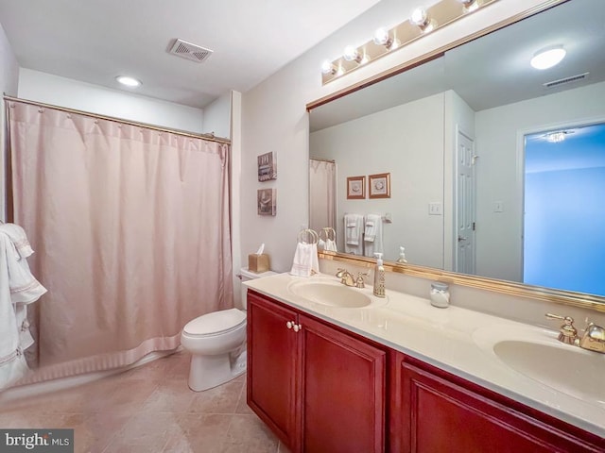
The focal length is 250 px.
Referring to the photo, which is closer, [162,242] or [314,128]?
[314,128]

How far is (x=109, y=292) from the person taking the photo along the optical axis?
1.88 m

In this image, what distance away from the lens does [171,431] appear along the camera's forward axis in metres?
1.42

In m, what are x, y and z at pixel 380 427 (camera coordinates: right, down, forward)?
(0.26, 0.66, 0.83)

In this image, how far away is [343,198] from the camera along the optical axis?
1605 mm

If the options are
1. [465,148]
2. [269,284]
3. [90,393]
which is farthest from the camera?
[90,393]

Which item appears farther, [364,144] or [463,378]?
[364,144]

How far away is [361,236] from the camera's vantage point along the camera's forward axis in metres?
1.52

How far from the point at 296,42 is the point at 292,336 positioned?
1.82 metres

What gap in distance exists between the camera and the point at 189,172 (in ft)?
7.30

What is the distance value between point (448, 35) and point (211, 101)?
227 centimetres

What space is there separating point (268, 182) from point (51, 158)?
4.77 feet

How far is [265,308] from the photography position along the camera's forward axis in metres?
1.31

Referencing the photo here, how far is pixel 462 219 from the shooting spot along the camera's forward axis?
113 centimetres

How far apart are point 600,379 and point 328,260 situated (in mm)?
1195

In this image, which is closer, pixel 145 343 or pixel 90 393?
pixel 90 393

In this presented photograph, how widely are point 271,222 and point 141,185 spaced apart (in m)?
1.07

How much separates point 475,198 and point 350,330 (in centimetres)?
78

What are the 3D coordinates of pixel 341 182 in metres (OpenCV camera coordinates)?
(0.25, -0.28, 1.61)

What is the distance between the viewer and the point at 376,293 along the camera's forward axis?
4.12 feet

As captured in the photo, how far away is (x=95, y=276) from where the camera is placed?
72.4 inches

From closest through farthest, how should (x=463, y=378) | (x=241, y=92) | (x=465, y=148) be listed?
(x=463, y=378)
(x=465, y=148)
(x=241, y=92)

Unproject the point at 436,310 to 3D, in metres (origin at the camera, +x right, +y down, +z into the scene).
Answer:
(0.57, 0.35, 1.07)
